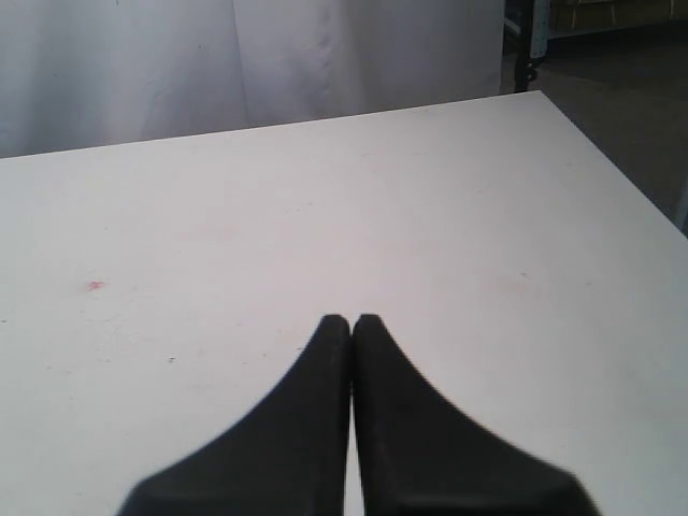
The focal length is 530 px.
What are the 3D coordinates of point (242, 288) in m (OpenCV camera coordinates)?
(-0.079, 0.041, 0.416)

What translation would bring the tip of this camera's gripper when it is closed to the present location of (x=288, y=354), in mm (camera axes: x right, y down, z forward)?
(-38, 45, 235)

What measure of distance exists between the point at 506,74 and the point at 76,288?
76.4 centimetres

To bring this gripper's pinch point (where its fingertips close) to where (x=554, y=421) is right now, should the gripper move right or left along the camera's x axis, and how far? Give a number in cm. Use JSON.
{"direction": "right", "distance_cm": 11.5}

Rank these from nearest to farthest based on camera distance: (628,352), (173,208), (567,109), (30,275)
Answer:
1. (628,352)
2. (30,275)
3. (173,208)
4. (567,109)

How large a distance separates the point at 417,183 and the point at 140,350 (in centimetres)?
29.0

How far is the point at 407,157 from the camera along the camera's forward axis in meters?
0.561

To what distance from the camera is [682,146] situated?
1.881 metres

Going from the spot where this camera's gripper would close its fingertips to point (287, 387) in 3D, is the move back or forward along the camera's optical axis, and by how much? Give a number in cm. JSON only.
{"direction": "back", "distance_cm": 3.6}

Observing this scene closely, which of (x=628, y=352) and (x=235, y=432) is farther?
(x=628, y=352)

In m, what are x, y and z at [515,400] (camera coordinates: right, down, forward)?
(0.100, 0.095, 0.308)

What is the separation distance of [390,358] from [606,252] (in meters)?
0.364

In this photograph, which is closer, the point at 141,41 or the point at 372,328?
the point at 372,328

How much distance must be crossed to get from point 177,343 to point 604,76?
2.583 metres

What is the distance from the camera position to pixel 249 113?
820mm

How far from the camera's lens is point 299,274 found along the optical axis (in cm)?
42.2

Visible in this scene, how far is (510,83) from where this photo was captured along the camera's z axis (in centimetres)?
92.5

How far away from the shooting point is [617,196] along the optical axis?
46.0cm

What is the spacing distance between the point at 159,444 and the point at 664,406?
0.285m

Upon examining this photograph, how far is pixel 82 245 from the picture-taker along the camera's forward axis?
1.607 feet

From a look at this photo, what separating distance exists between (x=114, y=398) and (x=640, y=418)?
311 mm

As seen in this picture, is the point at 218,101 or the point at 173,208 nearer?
the point at 173,208

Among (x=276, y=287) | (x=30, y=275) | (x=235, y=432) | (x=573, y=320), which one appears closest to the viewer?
(x=235, y=432)

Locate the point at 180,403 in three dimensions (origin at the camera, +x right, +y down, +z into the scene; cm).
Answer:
(-10.1, 10.4, 33.2)

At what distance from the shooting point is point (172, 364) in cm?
35.8

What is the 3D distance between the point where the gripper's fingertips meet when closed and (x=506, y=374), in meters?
0.231

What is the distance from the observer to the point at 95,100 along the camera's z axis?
0.800 meters
